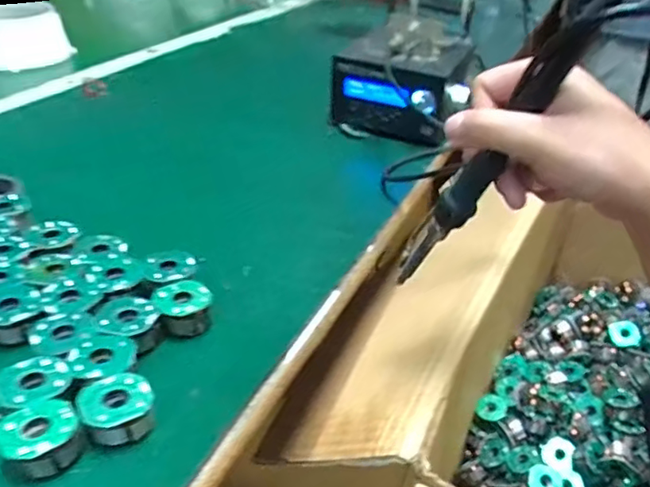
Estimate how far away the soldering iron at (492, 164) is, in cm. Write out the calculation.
Edges: (583, 21), (402, 283)
Actual size parallel to the image plane ≈ 17.5 cm
Size in the image = √((583 − 402)² + (283 − 21)²) = 318 px
Focal length ≈ 560 px
Distance from the camera = focal length × actual size / size in the image = 560 × 17.5 / 318 = 30.8 cm
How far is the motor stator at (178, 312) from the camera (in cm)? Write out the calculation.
Edges: (150, 298), (213, 298)
Actual size parallel to the image plane ≈ 3.7 cm
Size in the image = 213 − 150 = 63 px
Distance from the camera = focal length × actual size / size in the image = 560 × 3.7 / 63 = 32.9 cm
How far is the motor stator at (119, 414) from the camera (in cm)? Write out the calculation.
Edges: (74, 404), (154, 404)
Actual size parallel to the image plane ≈ 3.9 cm
Size in the image = 154 − 74 = 80 px
Distance from the camera = focal length × actual size / size in the image = 560 × 3.9 / 80 = 27.3 cm
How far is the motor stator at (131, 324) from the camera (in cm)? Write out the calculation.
Edges: (95, 324), (159, 325)
Actual size parallel to the image plane ≈ 3.7 cm
Size in the image = √((159 − 95)² + (325 − 324)²) = 64 px
Distance from the camera = focal length × actual size / size in the image = 560 × 3.7 / 64 = 32.4 cm
